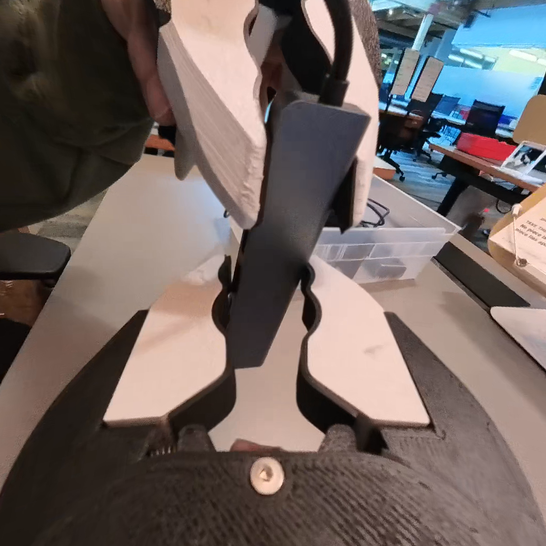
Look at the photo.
Camera-to-pixel (x=227, y=276) range? Give it in centimeters.
=> approximately 12.0 centimetres
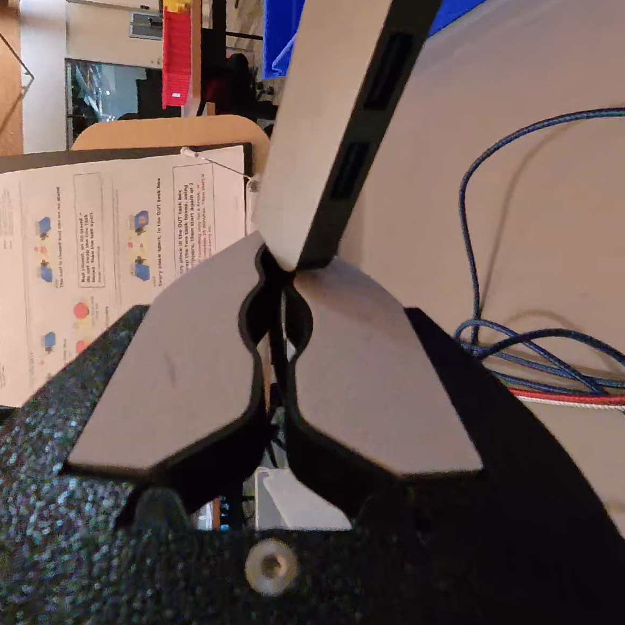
Camera-to-pixel (x=320, y=208) range? Give it in centimeters.
=> approximately 8.8 centimetres
